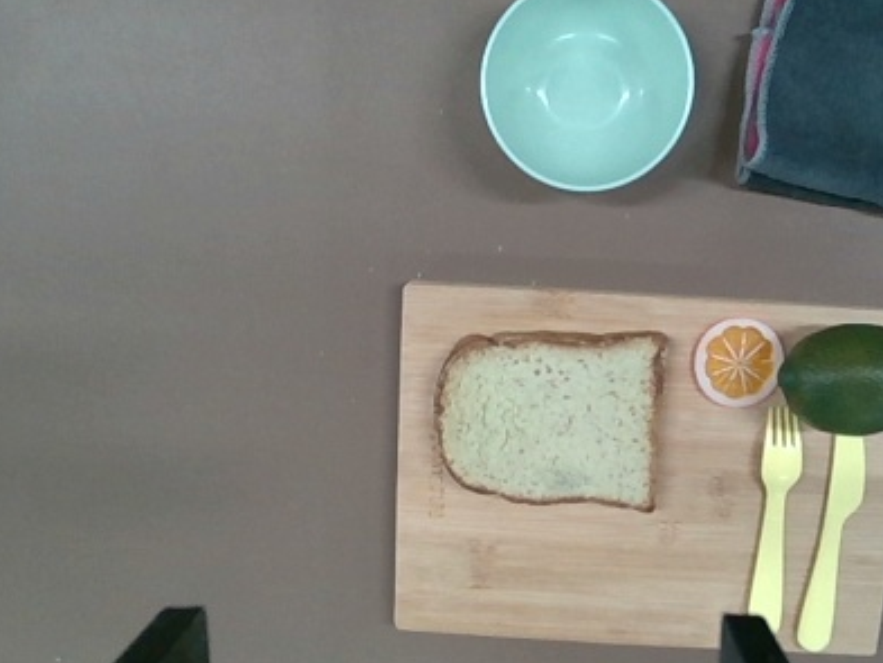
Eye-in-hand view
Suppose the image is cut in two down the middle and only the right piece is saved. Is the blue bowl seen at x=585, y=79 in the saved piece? yes
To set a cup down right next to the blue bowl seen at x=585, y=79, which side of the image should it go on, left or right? right
